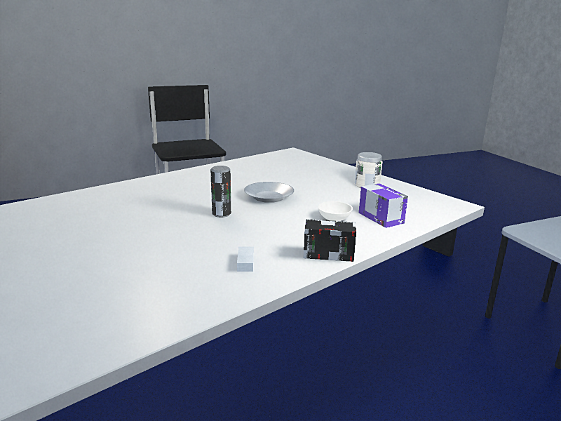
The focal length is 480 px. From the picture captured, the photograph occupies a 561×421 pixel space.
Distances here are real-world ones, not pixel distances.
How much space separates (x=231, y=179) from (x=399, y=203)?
0.597 meters

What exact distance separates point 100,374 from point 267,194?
0.831 m

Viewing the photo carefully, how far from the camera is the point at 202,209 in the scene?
53.26 inches

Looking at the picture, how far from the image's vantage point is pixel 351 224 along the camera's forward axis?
1.088 metres

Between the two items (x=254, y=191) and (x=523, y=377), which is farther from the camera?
(x=523, y=377)

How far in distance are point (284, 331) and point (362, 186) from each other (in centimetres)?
104.5

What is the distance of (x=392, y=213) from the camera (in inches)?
49.28

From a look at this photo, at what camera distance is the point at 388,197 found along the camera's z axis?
1.244 m

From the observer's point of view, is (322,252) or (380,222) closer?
(322,252)

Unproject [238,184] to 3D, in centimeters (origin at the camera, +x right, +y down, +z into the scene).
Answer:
(-13.7, -8.6, 156.4)

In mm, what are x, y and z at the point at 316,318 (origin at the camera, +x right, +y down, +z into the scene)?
(169, 508, 2236)

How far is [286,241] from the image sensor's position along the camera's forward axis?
3.850ft

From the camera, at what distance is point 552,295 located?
2471 millimetres

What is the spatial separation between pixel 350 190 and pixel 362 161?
0.328 feet

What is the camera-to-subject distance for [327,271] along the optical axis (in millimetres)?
1038

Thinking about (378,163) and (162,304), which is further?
(378,163)

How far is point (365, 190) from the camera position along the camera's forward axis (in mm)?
1309
